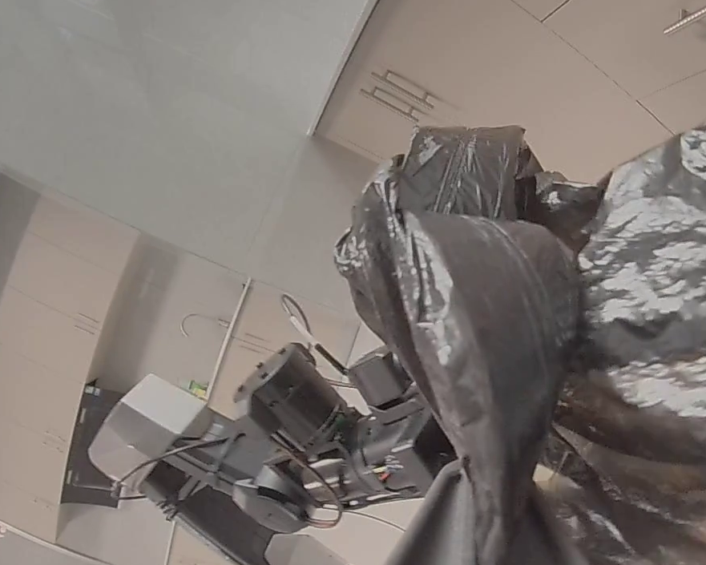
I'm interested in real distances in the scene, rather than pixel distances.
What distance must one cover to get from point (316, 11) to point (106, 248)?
207.8cm

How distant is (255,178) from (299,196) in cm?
13.4

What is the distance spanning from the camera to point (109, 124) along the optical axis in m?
1.057

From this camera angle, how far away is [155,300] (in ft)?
9.201

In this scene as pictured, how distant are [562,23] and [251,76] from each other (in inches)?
36.82

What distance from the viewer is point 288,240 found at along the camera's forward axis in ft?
3.905

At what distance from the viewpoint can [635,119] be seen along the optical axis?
0.584m

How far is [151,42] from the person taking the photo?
1075mm

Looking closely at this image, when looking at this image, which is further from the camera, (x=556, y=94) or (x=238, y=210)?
(x=238, y=210)

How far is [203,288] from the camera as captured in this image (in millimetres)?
2882

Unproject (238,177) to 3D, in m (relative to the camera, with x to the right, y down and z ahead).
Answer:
(-0.325, -0.283, 1.156)

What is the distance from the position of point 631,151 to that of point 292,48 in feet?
3.348

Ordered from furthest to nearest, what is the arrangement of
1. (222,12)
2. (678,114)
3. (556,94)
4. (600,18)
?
(222,12) → (556,94) → (678,114) → (600,18)

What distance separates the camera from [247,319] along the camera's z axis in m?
2.684

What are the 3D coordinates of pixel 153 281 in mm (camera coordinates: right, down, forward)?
(-1351, 8, 2801)

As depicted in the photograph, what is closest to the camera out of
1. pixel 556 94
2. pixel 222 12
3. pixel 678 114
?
pixel 678 114

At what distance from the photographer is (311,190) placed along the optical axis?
3.965ft

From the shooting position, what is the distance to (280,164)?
3.895 feet

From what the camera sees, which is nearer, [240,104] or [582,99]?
[582,99]

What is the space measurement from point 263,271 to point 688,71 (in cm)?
107.5

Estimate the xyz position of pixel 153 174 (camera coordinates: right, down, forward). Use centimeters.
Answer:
(-54.7, -27.5, 109.4)

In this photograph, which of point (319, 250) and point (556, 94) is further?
point (319, 250)

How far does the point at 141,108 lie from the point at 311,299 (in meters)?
0.707
